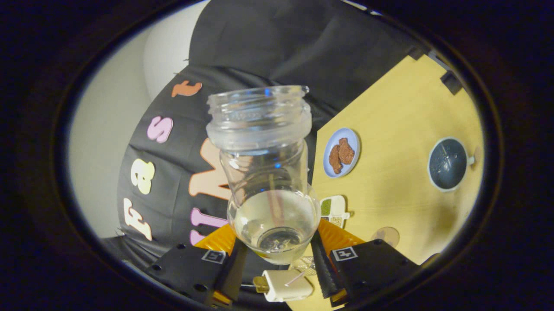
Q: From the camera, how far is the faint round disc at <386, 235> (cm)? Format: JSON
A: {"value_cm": 20.9}
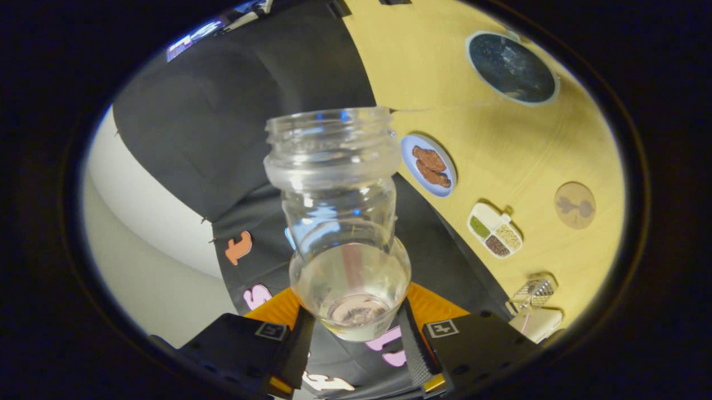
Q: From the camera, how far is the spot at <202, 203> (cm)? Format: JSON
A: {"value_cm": 109.1}
